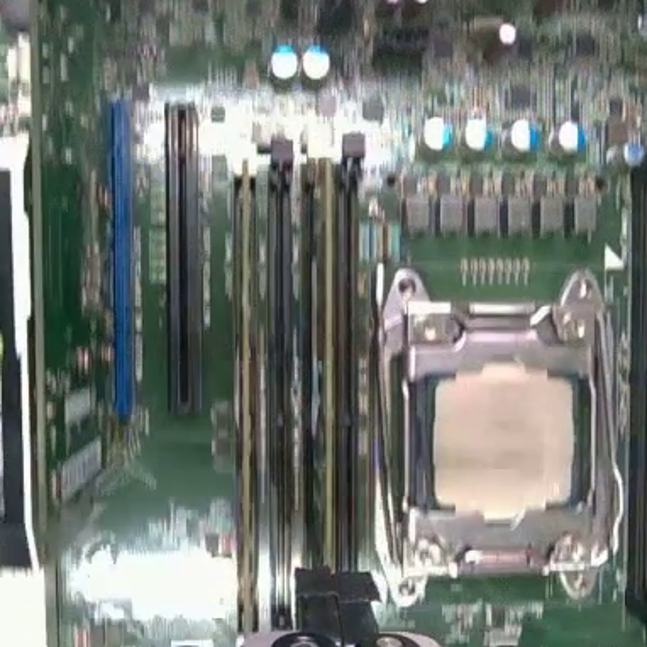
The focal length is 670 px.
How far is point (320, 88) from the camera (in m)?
0.203
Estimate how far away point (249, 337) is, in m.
0.203
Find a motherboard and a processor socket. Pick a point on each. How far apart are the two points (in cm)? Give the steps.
Motherboard: at (200, 265), depth ≈ 20.2 cm
Processor socket: at (498, 451), depth ≈ 20.3 cm
Gap in the image plane ≈ 10.6 cm
Depth gap = 20.3 - 20.2 = 0.1 cm
Total distance = √(gap in the image plane² + depth gap²) = √(10.6² + 0.1²) = 10.6 cm
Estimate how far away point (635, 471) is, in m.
0.211
